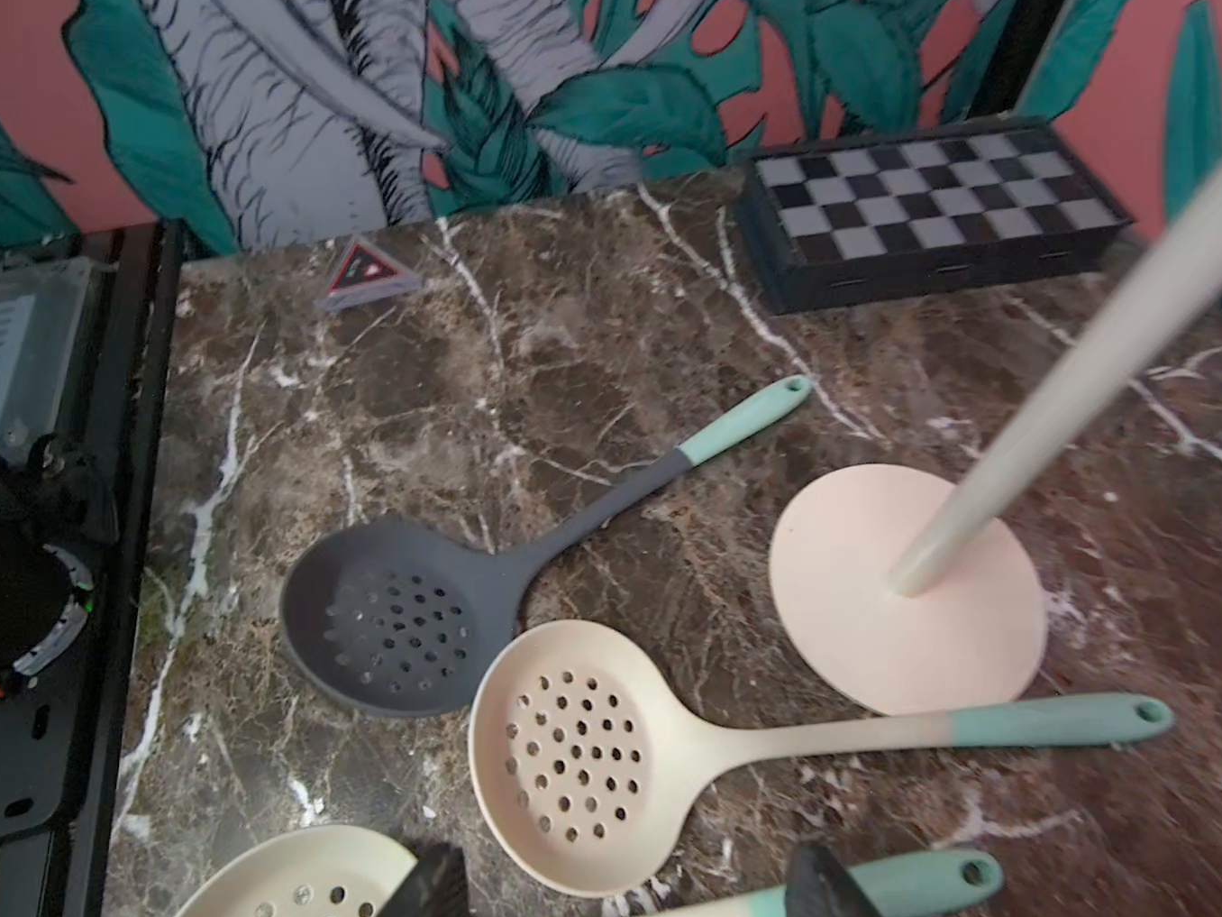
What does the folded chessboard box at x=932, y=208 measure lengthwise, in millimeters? 256 millimeters.
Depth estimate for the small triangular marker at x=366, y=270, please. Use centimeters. 42.9 centimeters.
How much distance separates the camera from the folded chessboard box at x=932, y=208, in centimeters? 41.6 centimeters.
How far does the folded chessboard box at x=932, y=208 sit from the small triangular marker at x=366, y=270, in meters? Somewhere around 0.396 meters.
